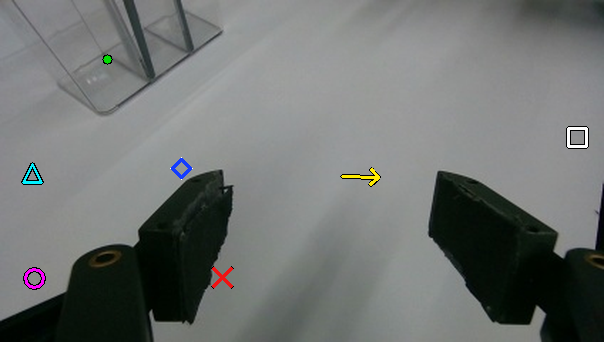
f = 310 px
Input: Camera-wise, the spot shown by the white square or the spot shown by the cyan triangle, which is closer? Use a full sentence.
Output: Comparing the spot shown by the white square with the spot shown by the cyan triangle, the nearer to the camera is the spot shown by the cyan triangle.
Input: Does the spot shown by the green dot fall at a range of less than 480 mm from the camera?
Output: yes
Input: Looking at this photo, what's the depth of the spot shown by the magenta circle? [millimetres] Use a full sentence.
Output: The spot shown by the magenta circle has a depth from the camera of 162 mm.
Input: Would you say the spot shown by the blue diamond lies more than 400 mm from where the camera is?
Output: no
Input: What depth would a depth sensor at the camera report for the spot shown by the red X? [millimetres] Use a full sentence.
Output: Looking through the camera, the spot shown by the red X is about 167 mm away.
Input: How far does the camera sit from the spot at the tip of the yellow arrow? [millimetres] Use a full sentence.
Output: Measured from the camera, the spot at the tip of the yellow arrow is 205 mm away.
